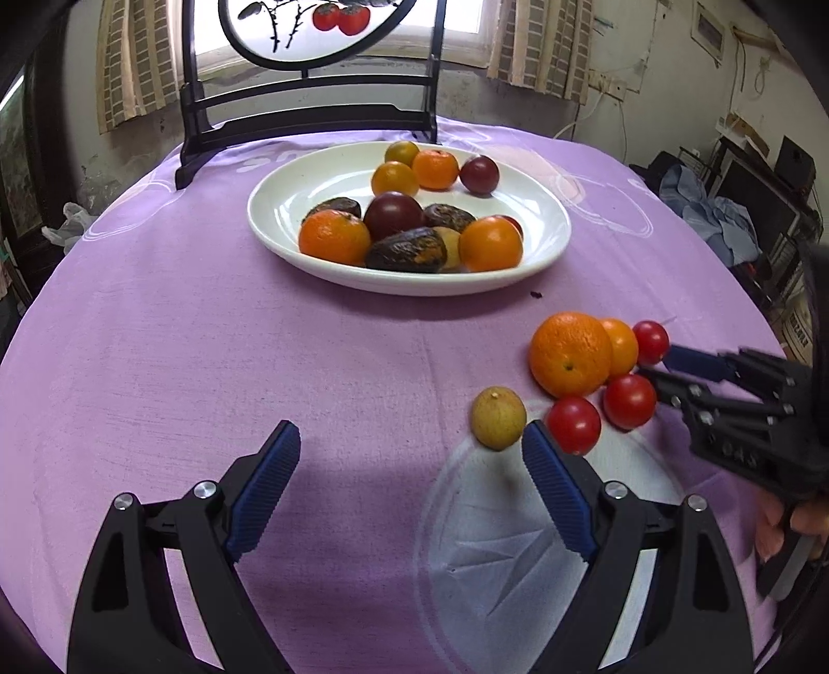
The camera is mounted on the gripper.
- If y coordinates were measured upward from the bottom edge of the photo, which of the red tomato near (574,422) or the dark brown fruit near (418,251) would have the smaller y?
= the red tomato
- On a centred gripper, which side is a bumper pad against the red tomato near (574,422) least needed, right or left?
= left
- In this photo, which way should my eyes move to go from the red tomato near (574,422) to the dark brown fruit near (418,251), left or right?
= left
